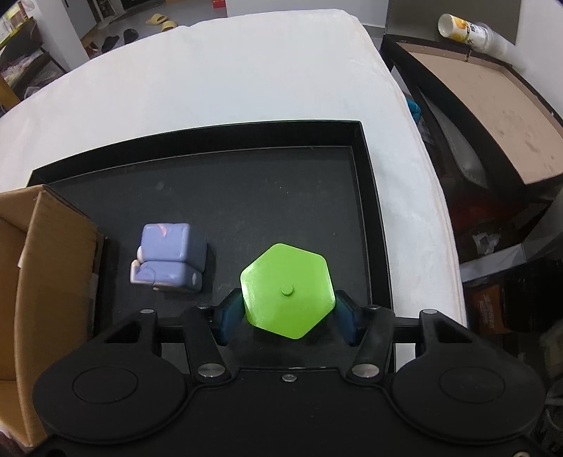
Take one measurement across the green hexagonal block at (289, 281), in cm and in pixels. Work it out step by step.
Actual size ≈ 4.6 cm
Edge pixels: (274, 332), (300, 249)
Size in the image = √((300 - 274)² + (332 - 249)²) = 87 px
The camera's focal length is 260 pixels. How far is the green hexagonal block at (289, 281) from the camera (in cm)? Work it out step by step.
Distance = focal length · actual size / size in the image = 260 · 4.6 / 87 = 13.7 cm
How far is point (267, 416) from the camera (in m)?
0.043
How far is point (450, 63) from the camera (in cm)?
36.4
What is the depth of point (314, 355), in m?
0.176
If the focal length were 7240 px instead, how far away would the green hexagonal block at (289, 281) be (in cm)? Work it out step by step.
Distance = focal length · actual size / size in the image = 7240 · 4.6 / 87 = 382.8 cm
